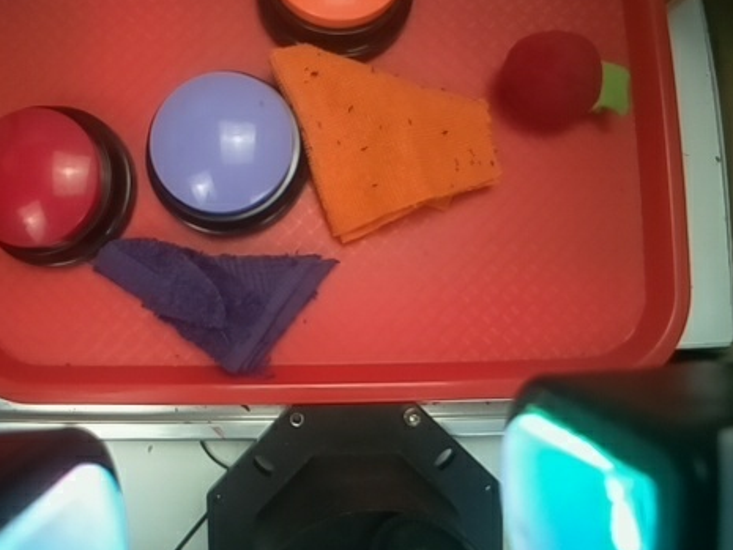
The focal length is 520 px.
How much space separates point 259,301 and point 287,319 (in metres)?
0.018

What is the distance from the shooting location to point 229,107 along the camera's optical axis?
0.258 metres

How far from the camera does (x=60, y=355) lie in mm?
275

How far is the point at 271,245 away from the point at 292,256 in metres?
0.013

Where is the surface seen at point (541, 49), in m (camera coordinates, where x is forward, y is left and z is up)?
(0.283, -0.095, 0.121)

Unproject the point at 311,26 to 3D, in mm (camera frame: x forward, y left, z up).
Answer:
(275, 29, 134)

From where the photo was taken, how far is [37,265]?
26.8cm

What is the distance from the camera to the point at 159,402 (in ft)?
0.875

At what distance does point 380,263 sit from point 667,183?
0.173 m

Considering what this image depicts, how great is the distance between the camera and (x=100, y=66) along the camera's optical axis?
0.938ft

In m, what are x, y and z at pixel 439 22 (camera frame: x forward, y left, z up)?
(0.307, -0.043, 0.149)

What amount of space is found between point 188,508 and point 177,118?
214 mm

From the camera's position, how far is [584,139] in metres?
0.313

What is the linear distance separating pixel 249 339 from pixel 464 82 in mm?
191

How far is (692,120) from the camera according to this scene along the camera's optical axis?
32.7 centimetres

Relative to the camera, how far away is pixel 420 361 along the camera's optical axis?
0.293 metres

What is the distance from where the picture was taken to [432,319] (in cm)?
29.5

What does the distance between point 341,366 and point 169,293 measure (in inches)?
3.99
